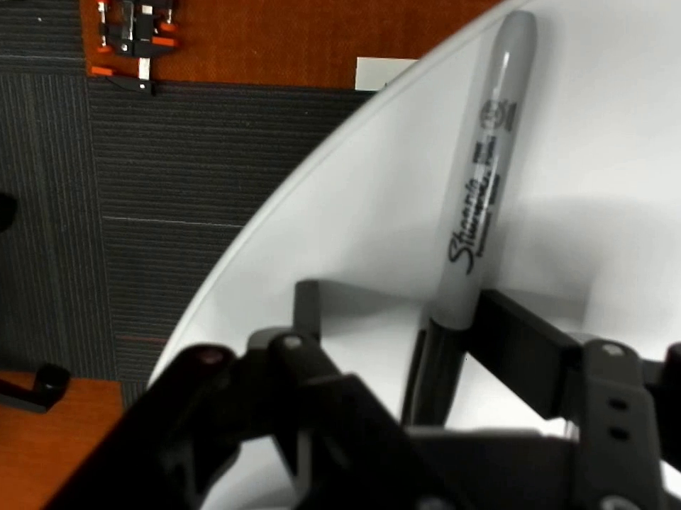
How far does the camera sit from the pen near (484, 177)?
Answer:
About 15.4 cm from the camera.
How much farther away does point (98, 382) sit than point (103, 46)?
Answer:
23.6 cm farther.
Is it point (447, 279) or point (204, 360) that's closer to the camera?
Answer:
It's point (204, 360).
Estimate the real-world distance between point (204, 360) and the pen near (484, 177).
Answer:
I'd say 9.4 cm.
